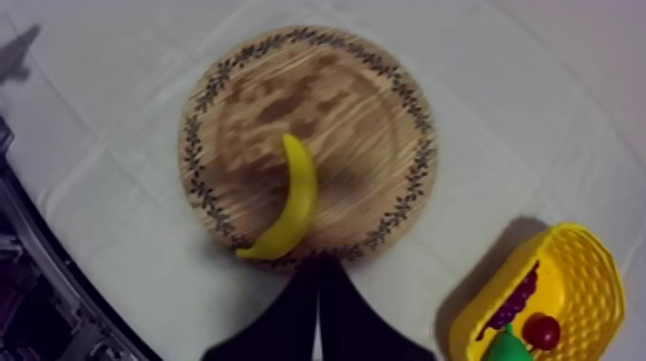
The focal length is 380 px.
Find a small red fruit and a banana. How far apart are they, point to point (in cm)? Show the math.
Small red fruit: at (541, 330), depth ≈ 38.6 cm
Banana: at (292, 196), depth ≈ 38.0 cm
Offset in the image plane ≈ 34.6 cm
Depth offset = 38.6 − 38.0 = 0.6 cm
Distance = √(offset in the image plane² + depth offset²) = √(34.6² + 0.6²) = 34.6 cm
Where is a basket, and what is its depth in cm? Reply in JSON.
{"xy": [586, 259], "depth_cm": 37.2}
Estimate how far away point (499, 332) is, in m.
0.403
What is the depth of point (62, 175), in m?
0.394
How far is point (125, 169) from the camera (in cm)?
40.4
